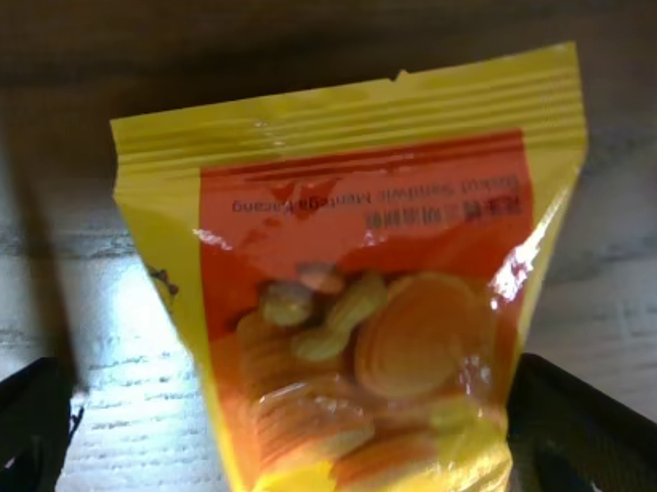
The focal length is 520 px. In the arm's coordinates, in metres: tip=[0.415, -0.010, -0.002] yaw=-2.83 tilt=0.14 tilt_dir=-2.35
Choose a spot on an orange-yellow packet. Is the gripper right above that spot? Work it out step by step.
Orange-yellow packet: pixel (343, 210)
Going straight down, the gripper lands at: (279, 398)
Error right in the image ≈ 0.008 m
Error up in the image ≈ 0.041 m
Image right, in the arm's axes = (cos(yaw), sin(yaw)) = (cos(-2.83), sin(-2.83)) = (-0.952, -0.307)
Image up, in the arm's axes = (-sin(yaw), cos(yaw)) = (0.307, -0.952)
Move = error right × image right + error up × image up = 0.008 × (-0.952, -0.307) + 0.041 × (0.307, -0.952) = (0.005, -0.041) m
New position = tip + move = (0.415, -0.010) + (0.005, -0.041) = (0.420, -0.051) m
Length of the move = √(0.005² + (-0.041)²) = 0.041 m
Lined up (within 0.02 m)? 0.041 ≥ 0.02, so no
